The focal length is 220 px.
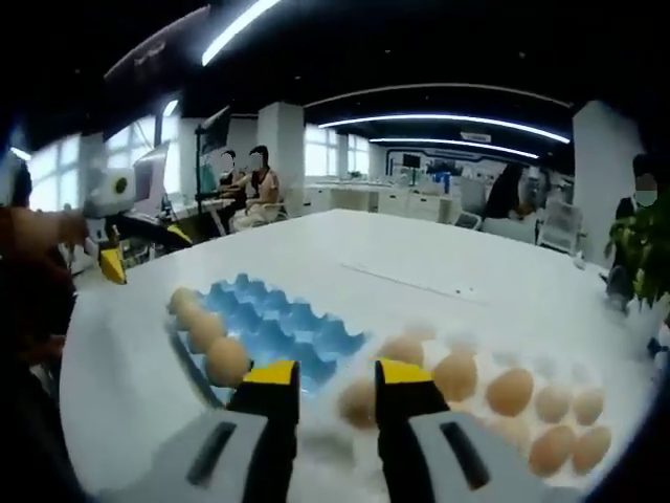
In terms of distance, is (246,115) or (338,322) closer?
(338,322)

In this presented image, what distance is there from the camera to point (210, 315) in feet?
0.64

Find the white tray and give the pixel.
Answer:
(544,367)

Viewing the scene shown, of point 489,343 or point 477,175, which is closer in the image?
point 489,343

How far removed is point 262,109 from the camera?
12.021 ft

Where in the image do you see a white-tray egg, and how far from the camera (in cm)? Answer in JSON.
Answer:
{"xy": [357, 403], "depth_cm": 12.3}

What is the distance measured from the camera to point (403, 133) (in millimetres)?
5245

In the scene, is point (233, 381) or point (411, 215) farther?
point (411, 215)

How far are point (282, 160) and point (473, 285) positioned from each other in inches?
167.29

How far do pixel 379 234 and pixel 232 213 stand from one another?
6.673 feet

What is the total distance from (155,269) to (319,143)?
5754mm

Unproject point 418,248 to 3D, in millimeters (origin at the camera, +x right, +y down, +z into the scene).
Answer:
(210, -25, 544)

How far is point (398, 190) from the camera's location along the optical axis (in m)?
2.57

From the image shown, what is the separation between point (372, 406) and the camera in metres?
0.12

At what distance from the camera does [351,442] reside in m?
0.10

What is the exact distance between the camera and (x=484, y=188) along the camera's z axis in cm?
193.4

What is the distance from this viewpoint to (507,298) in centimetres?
30.1

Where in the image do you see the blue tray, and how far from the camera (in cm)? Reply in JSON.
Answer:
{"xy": [277, 324], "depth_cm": 21.5}

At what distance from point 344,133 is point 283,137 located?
101.06 inches

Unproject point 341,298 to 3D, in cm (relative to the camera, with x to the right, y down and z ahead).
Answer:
(0.7, 6.1, 33.1)
